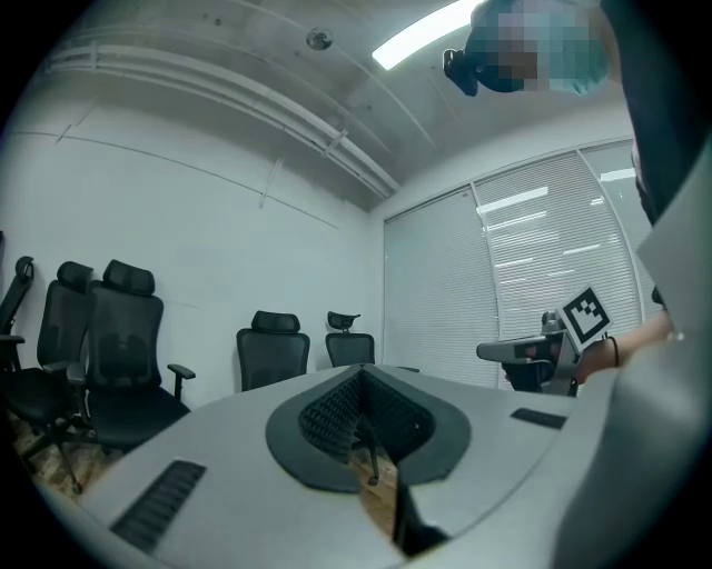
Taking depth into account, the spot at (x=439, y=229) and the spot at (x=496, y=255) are 1.9 ft apart.
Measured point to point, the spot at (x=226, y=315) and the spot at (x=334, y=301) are 3.2 ft apart.
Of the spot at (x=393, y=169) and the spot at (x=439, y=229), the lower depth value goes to the spot at (x=439, y=229).
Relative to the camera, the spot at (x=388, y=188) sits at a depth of 6.3 ft.
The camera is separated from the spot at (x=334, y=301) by 5.5 ft.
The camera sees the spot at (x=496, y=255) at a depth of 3.5 ft.
